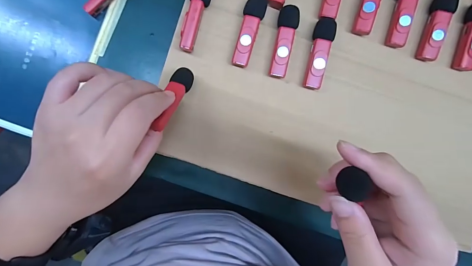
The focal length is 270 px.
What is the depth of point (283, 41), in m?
0.24
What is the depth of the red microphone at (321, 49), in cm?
25.1
